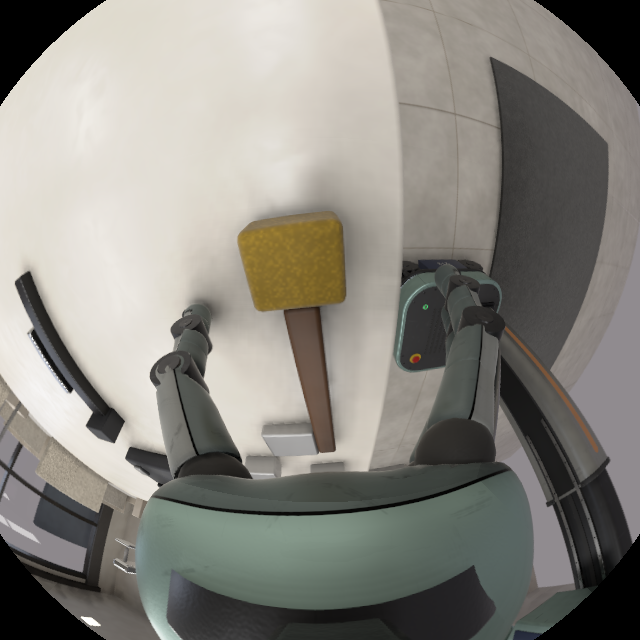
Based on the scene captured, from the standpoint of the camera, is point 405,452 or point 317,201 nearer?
point 317,201

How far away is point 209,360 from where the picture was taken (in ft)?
0.51

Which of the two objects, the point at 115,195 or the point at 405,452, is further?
the point at 405,452

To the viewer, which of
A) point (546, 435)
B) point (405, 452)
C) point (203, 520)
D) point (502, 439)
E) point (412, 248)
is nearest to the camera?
point (203, 520)

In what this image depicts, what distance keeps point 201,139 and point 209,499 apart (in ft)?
0.45

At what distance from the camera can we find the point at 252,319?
13.8 cm

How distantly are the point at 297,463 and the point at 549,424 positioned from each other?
2.055 feet

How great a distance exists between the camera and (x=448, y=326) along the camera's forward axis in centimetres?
11.4

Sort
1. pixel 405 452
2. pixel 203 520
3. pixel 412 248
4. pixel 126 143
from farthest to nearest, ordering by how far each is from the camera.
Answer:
pixel 405 452, pixel 412 248, pixel 126 143, pixel 203 520

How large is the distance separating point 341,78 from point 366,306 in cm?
12.8

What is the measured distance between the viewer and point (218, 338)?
0.14 meters

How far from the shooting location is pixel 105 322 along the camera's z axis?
0.439ft

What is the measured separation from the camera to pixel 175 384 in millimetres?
67

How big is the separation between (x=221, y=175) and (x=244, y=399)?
0.542 ft

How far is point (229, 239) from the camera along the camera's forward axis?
111 mm

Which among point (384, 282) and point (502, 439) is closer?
point (384, 282)

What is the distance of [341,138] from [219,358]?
0.16 metres

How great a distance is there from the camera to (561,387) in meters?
0.36

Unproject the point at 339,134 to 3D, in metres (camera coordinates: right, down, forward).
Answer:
(0.009, -0.087, 0.084)

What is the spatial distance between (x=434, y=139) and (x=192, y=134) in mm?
949

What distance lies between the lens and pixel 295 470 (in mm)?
275

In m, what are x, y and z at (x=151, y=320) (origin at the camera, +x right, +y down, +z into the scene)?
(-0.120, 0.000, 0.135)

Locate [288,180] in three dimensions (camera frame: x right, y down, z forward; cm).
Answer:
(-1.5, -6.7, 9.6)
